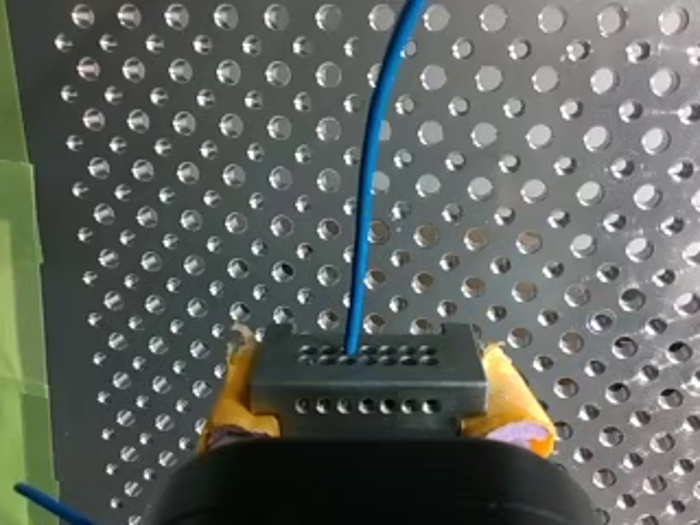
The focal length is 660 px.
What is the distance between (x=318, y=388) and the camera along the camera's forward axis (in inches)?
4.85

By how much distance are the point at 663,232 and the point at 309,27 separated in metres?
0.153

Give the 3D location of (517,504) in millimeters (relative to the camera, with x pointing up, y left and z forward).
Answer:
(-30, -21, 81)

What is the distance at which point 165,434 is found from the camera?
1.039ft

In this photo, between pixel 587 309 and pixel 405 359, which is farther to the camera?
pixel 587 309

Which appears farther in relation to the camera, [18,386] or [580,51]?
[18,386]

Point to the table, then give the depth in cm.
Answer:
(657,165), 23.9 cm

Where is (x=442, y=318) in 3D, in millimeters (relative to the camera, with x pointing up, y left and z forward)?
(-23, -39, 272)

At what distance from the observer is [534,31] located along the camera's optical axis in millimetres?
235

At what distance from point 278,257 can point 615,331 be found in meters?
0.140

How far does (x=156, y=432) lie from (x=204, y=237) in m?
0.103

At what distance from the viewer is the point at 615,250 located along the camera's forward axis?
0.250 meters

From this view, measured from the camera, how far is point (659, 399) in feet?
0.866

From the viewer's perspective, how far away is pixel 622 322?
0.846ft

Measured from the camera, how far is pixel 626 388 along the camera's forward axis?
266 mm

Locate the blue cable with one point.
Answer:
(362,217)

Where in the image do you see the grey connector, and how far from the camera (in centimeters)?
(370, 366), 12.8 centimeters

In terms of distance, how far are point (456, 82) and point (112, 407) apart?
0.219m

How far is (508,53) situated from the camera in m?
0.239

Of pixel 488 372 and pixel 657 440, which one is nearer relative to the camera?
pixel 488 372
